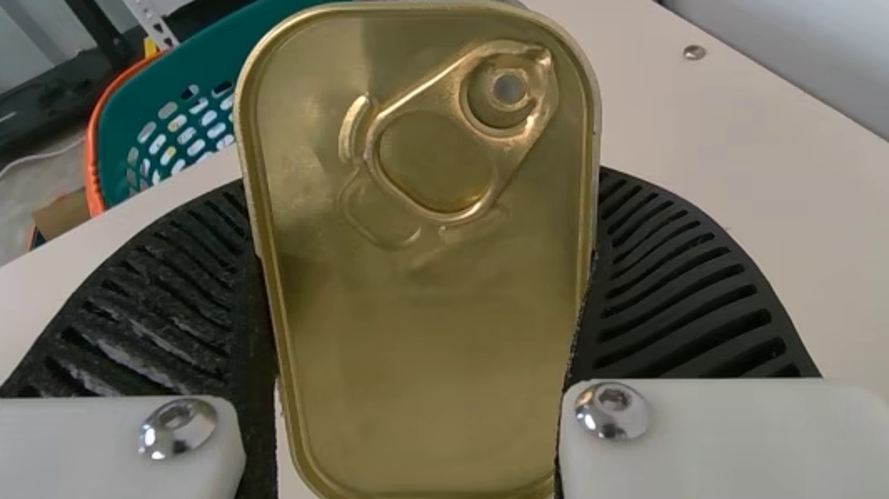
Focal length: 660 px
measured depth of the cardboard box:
1835 mm
